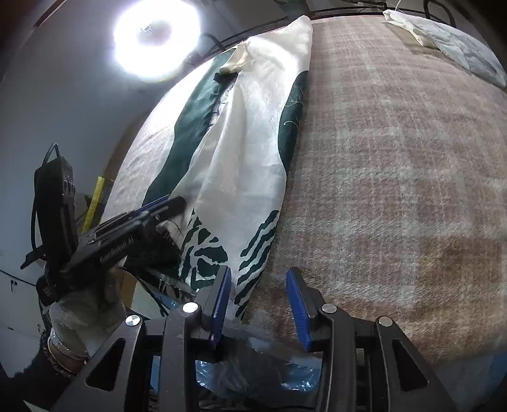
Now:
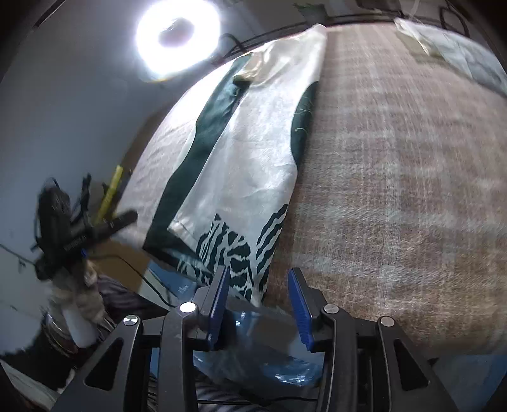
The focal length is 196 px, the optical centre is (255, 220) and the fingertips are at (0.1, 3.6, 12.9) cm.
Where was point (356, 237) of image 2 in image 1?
[370, 256]
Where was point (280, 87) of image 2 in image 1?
[266, 79]
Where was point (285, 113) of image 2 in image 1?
[274, 104]
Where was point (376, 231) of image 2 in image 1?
[393, 248]
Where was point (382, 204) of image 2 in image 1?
[398, 215]
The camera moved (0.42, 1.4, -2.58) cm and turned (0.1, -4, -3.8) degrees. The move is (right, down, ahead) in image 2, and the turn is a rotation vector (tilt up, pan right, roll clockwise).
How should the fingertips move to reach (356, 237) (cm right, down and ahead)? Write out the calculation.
Same point in image 1: (370, 256)
Lens distortion: too large to triangulate
Estimated depth ≈ 11.8 cm
Right of the camera ≈ 6.7 cm
Down from the camera ≈ 1.2 cm
From the fingertips = (right, down, depth) − fingertips = (6.7, 1.2, 11.8) − (0.1, 3.6, 12.9) = (6.6, -2.4, -1.1) cm
Between the fingers? no
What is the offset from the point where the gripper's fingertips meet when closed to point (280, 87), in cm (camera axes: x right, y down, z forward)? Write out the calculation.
Same point in image 1: (266, 79)
Lens distortion: too large to triangulate
Estimated depth ≈ 22.5 cm
Right of the camera ≈ 3.5 cm
Down from the camera ≈ -18.5 cm
From the fingertips = (right, down, depth) − fingertips = (3.5, -18.5, 22.5) − (0.1, 3.6, 12.9) = (3.4, -22.1, 9.6) cm
Between the fingers? no
